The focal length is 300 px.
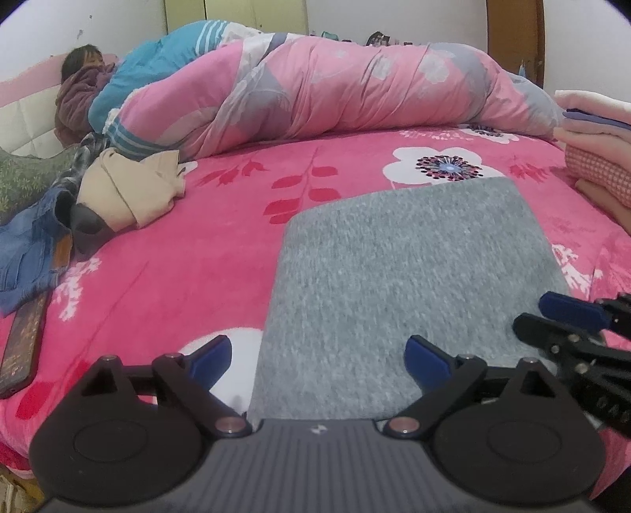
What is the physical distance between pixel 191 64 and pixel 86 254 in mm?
462

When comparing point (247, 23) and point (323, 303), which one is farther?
point (247, 23)

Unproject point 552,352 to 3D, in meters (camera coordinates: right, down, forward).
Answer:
(0.130, 0.044, 0.121)

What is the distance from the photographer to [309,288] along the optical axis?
7.64 inches

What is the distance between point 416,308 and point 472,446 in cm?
12.5

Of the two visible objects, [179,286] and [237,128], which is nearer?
[179,286]

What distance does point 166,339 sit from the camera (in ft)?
0.71

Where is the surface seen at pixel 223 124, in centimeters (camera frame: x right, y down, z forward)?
(-20.2, -31.5, 55.0)

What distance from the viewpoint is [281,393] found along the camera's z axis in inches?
5.56

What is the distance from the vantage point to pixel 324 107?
1.884 feet

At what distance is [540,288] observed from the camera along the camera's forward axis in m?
0.17

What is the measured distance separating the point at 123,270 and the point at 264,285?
0.610 feet

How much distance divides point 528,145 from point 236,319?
0.88 m

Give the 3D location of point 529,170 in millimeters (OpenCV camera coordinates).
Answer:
(456, -222, 491)

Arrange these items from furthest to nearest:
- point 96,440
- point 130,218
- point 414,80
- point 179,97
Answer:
1. point 414,80
2. point 179,97
3. point 130,218
4. point 96,440

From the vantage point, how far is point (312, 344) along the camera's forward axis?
163 millimetres

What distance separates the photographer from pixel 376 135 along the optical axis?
62.4 cm

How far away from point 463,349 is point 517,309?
0.06 metres

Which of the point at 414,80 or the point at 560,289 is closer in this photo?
the point at 560,289

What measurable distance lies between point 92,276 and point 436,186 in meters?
0.40

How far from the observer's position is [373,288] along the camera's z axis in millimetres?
183

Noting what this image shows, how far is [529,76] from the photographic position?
1.30m

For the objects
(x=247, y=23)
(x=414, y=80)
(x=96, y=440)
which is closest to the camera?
(x=96, y=440)
